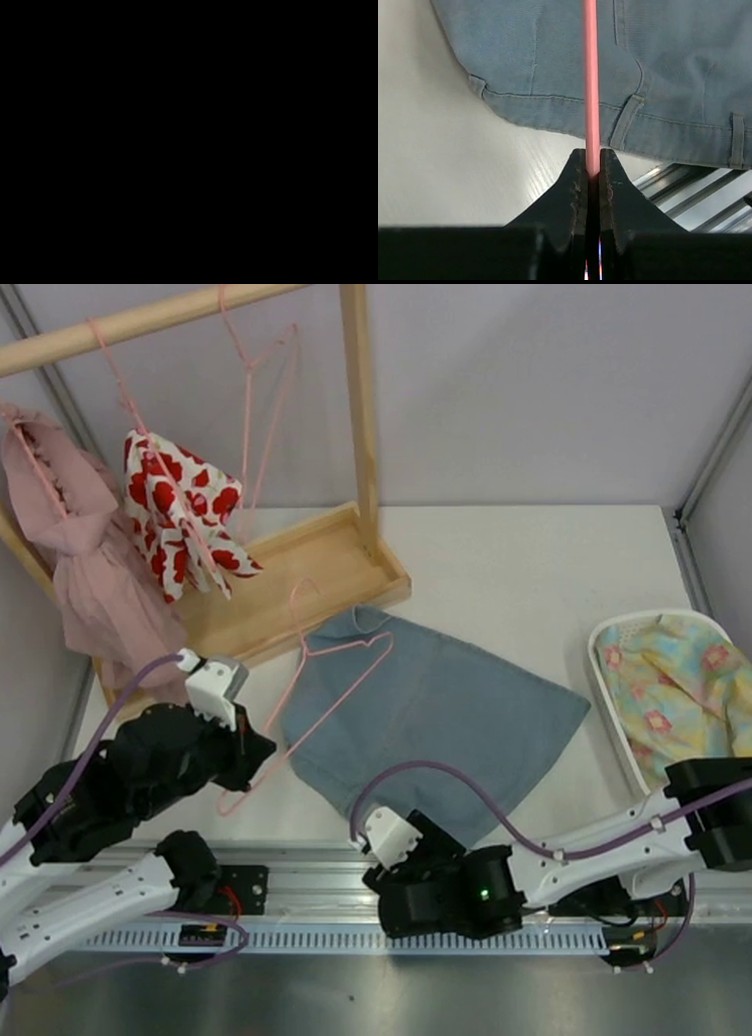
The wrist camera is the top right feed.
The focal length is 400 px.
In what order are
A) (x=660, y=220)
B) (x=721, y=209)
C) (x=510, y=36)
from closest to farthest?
1. (x=660, y=220)
2. (x=510, y=36)
3. (x=721, y=209)

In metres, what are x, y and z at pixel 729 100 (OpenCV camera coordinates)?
(0.171, -0.042, 0.394)

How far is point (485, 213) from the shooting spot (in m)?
0.358

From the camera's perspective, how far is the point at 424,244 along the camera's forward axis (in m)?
0.035

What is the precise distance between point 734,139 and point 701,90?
6.2 cm

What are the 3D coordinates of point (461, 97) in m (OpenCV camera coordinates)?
(-0.094, -0.038, 0.359)

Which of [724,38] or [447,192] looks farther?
[724,38]

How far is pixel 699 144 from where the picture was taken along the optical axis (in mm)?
388

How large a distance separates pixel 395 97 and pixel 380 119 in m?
0.023

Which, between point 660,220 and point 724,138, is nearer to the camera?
point 660,220

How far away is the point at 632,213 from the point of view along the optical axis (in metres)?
0.084

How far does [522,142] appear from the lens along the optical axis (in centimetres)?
36.6

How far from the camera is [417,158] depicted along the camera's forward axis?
35.1cm

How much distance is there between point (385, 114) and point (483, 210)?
0.390 feet

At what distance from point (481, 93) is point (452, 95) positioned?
2.9 centimetres

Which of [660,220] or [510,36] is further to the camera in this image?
[510,36]

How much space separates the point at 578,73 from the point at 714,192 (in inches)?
7.36

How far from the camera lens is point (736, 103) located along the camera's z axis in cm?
39.5

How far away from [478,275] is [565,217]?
0.050 meters

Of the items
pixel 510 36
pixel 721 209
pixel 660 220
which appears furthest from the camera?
pixel 721 209

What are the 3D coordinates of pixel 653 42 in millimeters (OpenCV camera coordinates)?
(91, -100, 390)

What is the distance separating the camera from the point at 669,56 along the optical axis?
391 mm

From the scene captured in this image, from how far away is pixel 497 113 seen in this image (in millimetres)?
360
